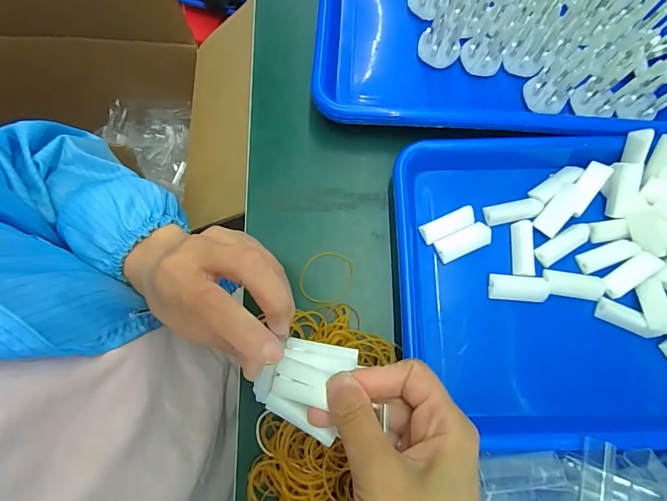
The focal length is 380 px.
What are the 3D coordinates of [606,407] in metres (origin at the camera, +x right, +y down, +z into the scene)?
(0.219, 0.126, 0.303)

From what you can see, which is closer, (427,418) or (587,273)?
(427,418)

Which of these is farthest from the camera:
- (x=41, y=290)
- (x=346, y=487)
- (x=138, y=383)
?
(x=346, y=487)

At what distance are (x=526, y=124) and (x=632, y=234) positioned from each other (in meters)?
0.129

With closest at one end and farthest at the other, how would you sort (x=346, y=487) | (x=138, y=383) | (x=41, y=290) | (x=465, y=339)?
1. (x=41, y=290)
2. (x=138, y=383)
3. (x=346, y=487)
4. (x=465, y=339)

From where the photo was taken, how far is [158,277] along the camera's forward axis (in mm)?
208

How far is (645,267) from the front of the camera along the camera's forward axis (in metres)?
0.314

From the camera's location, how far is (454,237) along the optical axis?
33.1 cm

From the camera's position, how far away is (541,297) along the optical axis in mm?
316

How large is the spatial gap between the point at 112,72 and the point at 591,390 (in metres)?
0.866

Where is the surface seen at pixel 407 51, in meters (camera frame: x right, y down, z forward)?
(0.071, -0.191, 0.366)

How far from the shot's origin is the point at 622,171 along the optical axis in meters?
0.321

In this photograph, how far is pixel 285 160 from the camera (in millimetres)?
362

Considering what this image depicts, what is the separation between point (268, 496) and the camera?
293 millimetres

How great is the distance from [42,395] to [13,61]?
0.765 metres

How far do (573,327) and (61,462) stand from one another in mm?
366

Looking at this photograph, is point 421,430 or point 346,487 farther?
point 346,487

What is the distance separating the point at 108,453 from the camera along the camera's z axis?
0.219 m

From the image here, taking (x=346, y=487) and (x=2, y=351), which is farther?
(x=346, y=487)

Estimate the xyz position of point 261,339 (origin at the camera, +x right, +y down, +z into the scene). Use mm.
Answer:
(-34, 41, 177)

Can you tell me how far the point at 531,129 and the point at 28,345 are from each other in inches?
15.06

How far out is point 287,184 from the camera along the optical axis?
354 mm

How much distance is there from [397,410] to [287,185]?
0.716 ft
